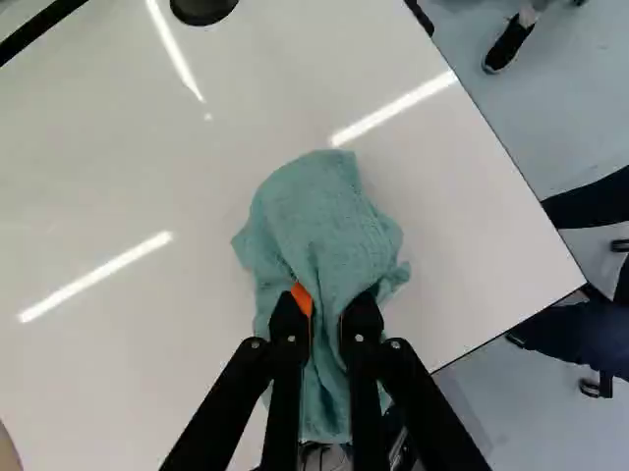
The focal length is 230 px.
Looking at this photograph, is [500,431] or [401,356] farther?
[500,431]

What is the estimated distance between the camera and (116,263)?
268mm

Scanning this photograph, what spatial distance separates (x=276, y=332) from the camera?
119 mm

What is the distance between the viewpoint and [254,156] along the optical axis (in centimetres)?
26.4

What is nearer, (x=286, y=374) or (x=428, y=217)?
(x=286, y=374)

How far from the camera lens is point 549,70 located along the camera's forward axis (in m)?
1.007

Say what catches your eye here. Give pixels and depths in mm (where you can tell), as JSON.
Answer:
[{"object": "black round cap", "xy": [202, 8]}, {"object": "towel", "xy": [319, 221], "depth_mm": 138}]

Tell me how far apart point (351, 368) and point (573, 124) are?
1.522 metres

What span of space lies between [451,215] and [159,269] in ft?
1.070

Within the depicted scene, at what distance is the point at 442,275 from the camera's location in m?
0.245

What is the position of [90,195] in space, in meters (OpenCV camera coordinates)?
(-0.274, -0.058, 0.273)

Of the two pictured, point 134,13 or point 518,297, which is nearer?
point 518,297

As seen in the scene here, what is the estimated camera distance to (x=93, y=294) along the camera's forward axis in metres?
0.267

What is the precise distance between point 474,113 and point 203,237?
32.6 cm

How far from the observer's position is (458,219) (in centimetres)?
24.7

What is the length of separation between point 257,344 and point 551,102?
5.019 ft

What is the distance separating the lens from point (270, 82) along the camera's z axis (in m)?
0.266

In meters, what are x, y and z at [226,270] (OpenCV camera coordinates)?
(-0.106, 0.028, 0.260)
